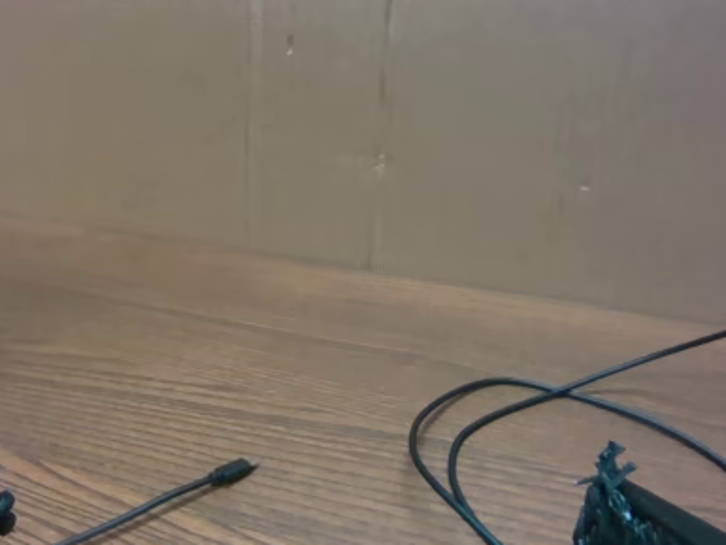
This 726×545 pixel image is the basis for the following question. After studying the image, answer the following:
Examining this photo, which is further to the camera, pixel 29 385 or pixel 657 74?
pixel 657 74

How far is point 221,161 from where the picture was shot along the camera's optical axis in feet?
2.219

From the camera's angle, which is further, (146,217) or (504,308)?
(146,217)

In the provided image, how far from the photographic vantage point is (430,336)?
1.774ft

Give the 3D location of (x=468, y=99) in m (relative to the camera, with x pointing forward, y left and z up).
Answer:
(0.584, -0.096, 0.161)

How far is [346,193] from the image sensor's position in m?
0.648

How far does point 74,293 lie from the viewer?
0.577m

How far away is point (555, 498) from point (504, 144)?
13.17 inches

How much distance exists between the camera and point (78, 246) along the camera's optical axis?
696 mm

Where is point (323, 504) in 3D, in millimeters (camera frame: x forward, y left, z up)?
(348, 23, -133)

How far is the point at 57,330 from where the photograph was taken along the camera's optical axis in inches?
20.02

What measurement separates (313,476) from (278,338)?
0.563 ft

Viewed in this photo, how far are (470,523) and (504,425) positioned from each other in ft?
0.339

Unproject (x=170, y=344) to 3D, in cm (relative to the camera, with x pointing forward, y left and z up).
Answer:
(50.0, 16.2, -6.1)

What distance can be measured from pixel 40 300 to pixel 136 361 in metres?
0.165

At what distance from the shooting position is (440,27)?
57.0 centimetres

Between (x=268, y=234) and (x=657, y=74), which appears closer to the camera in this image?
(x=657, y=74)

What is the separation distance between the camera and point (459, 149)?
23.71 inches

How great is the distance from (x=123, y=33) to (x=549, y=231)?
500 mm

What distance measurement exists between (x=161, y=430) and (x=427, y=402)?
0.188 meters

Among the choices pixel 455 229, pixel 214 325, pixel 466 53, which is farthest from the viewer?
pixel 455 229

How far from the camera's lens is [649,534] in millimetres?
82

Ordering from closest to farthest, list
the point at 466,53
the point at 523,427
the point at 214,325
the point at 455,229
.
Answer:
the point at 523,427
the point at 214,325
the point at 466,53
the point at 455,229
